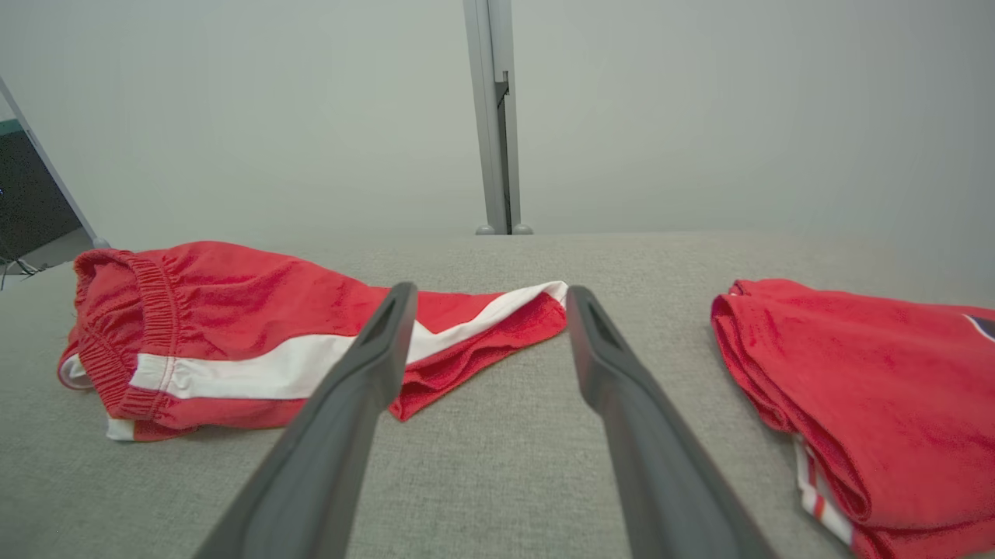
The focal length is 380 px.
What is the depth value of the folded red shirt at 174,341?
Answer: 21.2 cm
